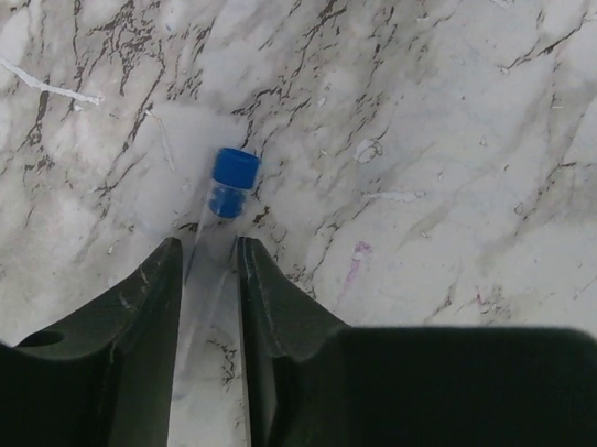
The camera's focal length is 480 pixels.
In this picture, how far from the camera is the blue cap at column 236, row 163 (centimeters)? Round it.
14 cm.
Measured side to side, is the blue cap at column 236, row 163 larger than 3 cm? Write 1 for yes and 0 for no.
0
